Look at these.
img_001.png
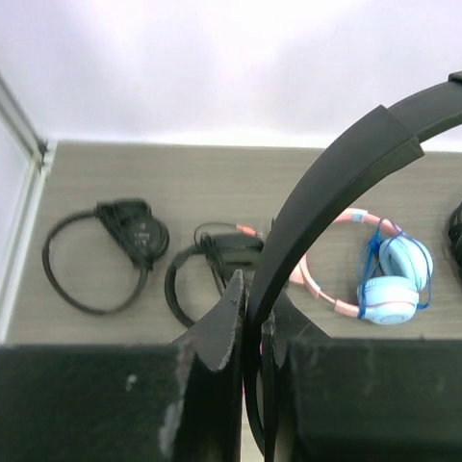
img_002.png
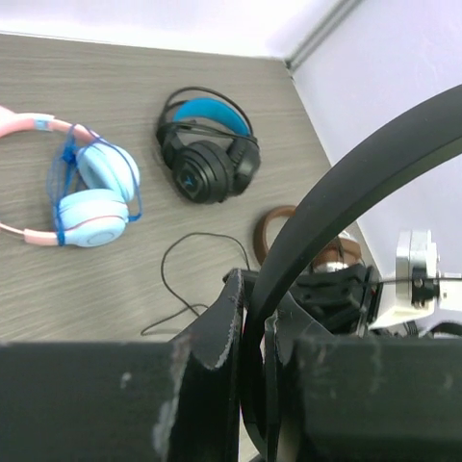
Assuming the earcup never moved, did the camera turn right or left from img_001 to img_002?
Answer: right
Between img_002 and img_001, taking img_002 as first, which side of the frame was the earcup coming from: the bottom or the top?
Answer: the top
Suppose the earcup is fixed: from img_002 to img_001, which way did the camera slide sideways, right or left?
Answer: left
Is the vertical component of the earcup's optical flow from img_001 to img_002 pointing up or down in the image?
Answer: up
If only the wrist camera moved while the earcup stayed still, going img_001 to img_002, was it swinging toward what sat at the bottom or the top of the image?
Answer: the bottom
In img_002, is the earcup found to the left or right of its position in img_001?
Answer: left
